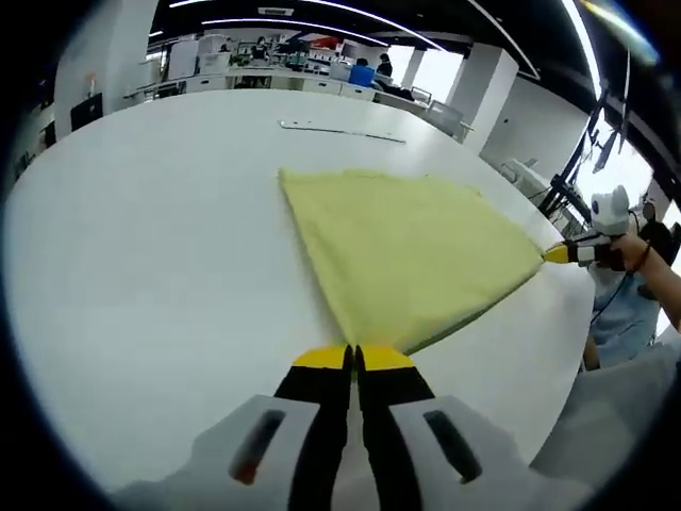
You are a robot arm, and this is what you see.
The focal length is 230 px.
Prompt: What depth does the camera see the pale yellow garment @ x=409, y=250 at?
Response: About 19.2 cm

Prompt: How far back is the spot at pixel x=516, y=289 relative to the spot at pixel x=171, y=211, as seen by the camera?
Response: About 5.0 cm

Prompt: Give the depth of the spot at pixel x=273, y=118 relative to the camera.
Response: About 39.5 cm

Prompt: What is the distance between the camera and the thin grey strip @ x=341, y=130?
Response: About 41.9 cm

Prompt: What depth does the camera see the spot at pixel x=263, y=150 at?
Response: About 27.8 cm

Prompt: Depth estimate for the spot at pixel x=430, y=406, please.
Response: About 5.9 cm

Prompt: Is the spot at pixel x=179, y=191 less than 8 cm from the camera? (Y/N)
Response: N

